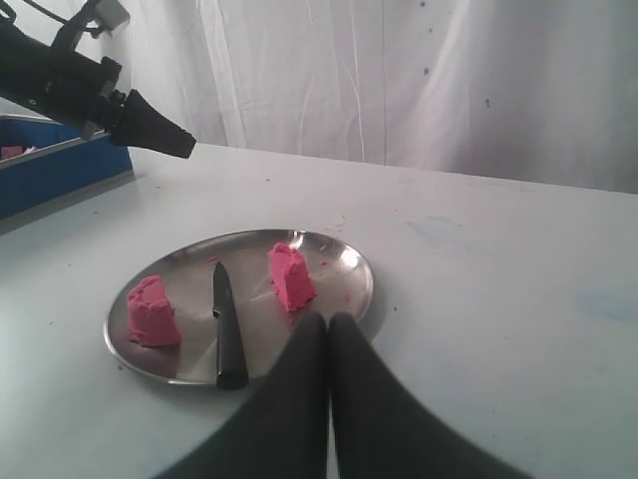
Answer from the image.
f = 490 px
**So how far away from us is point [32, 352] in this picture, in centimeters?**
~43.0 centimeters

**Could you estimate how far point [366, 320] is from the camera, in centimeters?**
~42.9 centimeters

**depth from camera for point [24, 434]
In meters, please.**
~0.346 meters

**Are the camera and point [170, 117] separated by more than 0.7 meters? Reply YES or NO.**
YES

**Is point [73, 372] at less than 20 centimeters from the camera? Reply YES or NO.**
NO

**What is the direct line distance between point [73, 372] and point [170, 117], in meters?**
~0.840 meters

